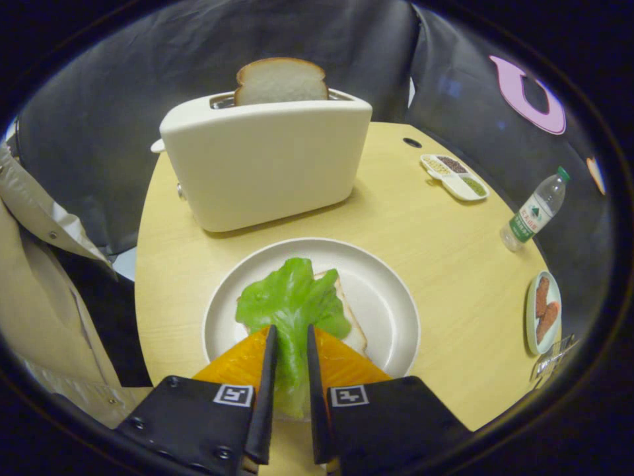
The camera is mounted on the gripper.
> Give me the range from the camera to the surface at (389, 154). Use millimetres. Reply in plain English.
Around 423 mm.
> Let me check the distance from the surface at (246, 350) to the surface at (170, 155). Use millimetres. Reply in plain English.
About 178 mm, straight-line.
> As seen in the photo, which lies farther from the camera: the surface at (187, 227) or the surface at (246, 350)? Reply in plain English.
I think the surface at (187, 227).
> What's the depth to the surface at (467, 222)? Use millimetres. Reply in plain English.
It's about 318 mm away.
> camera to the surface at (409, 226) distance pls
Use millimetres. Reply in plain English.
About 296 mm from the camera.
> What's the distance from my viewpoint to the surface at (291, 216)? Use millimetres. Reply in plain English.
283 mm from the camera.
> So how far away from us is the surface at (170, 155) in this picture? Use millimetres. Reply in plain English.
Around 138 mm.
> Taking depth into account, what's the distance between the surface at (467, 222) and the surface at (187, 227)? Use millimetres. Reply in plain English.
~451 mm
